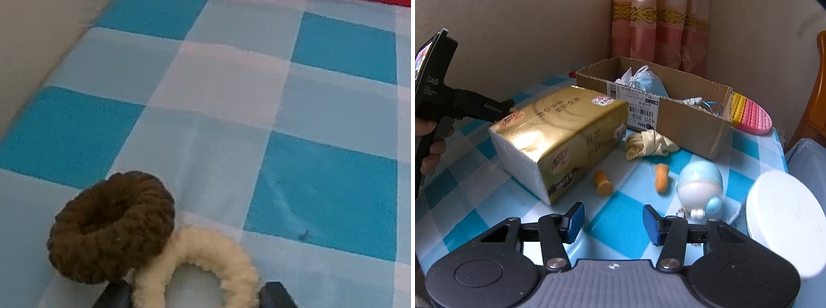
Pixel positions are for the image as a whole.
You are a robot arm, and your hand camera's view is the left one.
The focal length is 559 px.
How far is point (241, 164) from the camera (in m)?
0.220
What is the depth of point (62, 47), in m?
0.271
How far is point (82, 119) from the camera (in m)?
0.237
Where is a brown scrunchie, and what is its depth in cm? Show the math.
Pixel: (110, 229)
Opposite edges: (52, 265), (171, 195)
Size in the image = √((171 - 52)² + (265 - 195)²) = 138 px
Physical size ≈ 4.2 cm
Distance from the camera = focal length × physical size / size in the image = 559 × 4.2 / 138 = 17.0 cm
